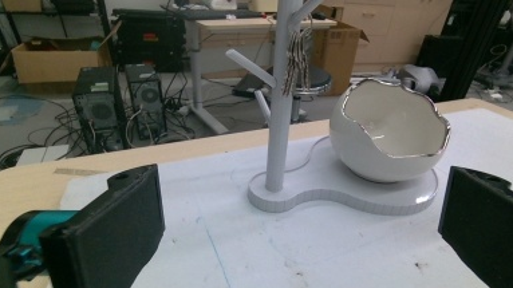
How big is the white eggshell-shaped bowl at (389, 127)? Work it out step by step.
Physical span ≈ 12.5 cm
Edge pixels: (333, 109), (440, 157)
Span in pixels = √((440 - 333)² + (157 - 109)²) = 117 px
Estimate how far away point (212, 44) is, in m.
2.007
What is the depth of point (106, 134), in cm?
142.5
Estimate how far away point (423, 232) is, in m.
0.311
